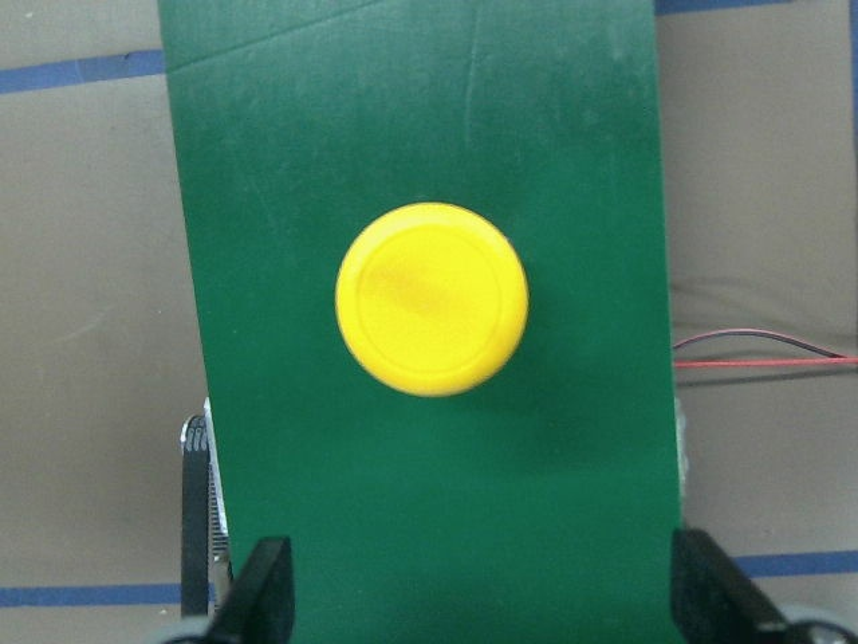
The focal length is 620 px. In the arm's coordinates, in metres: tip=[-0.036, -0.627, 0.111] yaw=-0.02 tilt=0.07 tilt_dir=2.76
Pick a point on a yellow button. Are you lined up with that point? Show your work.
Yellow button: at (431, 282)
Where the gripper would land: (478, 497)
Gap right in the picture ≈ -0.010 m
Gap up in the picture ≈ 0.069 m
Picture right, in the arm's axes = (cos(yaw), sin(yaw)) = (cos(-0.02), sin(-0.02)) = (1.000, -0.020)
Picture up, in the arm's axes = (-sin(yaw), cos(yaw)) = (0.020, 1.000)
Move = gap right · picture right + gap up · picture up = -0.010 · (1.000, -0.020) + 0.069 · (0.020, 1.000) = (-0.009, 0.069) m
Goal = tip + move = (-0.036, -0.627) + (-0.009, 0.069) = (-0.045, -0.558) m
Distance to move = √((-0.009)² + 0.069²) = 0.070 m
Lined up (within 0.02 m)? 0.070 ≥ 0.02, so no
